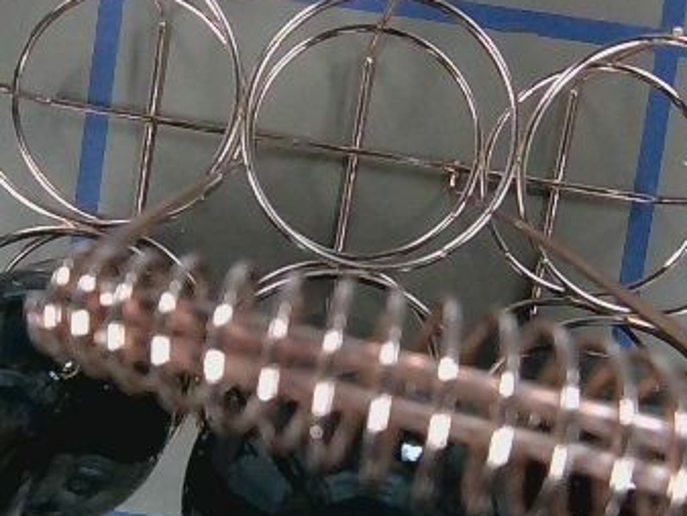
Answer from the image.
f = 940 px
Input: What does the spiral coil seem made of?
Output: It seems to be made of shiny, copper-colored metal.
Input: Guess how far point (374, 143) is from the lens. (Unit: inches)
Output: 16.0 in
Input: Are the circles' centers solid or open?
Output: They are open, with only thin bars crossing them.
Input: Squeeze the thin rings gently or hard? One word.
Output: Gently
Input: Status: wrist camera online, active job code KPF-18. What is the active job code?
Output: The active job code is KPF-18.
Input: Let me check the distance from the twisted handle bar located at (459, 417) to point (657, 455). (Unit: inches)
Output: 0.8 in
